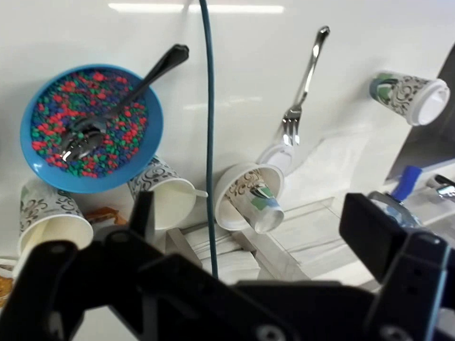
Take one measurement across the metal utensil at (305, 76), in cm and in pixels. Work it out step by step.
Actual span ≈ 21.8 cm
Endpoints: (287, 145), (318, 29)
Span in the image = √((318 - 287)² + (145 - 29)²) = 120 px
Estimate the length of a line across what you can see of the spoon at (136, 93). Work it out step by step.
Actual span ≈ 20.9 cm
Endpoints: (60, 154), (188, 52)
Span in the image = √((188 - 60)² + (154 - 52)²) = 164 px
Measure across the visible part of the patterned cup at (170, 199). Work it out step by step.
Actual span ≈ 9.3 cm
Endpoints: (143, 171), (186, 216)
Span in the image = √((186 - 143)² + (216 - 171)²) = 62 px
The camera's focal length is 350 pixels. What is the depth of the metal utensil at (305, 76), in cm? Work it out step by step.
Depth = focal length × actual span / span in the image = 350 × 21.8 / 120 = 63.6 cm
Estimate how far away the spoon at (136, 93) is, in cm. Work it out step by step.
Depth = focal length × actual span / span in the image = 350 × 20.9 / 164 = 44.6 cm
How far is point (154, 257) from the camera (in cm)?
10.1
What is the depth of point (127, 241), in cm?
11.3
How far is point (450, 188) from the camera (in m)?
1.119
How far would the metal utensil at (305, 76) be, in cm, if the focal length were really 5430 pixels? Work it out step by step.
Depth = focal length × actual span / span in the image = 5430 × 21.8 / 120 = 986.5 cm
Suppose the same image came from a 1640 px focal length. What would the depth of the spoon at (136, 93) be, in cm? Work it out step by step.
Depth = focal length × actual span / span in the image = 1640 × 20.9 / 164 = 209.0 cm
